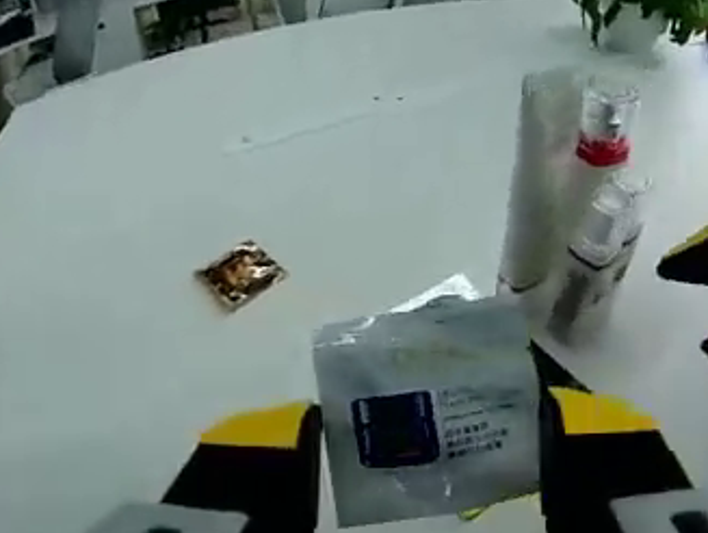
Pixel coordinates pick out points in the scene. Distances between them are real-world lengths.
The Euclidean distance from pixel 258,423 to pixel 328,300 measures 26 centimeters.
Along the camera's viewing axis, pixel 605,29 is 78 centimeters out.
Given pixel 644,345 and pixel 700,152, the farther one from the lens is pixel 700,152.
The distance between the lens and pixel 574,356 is 30 centimeters.
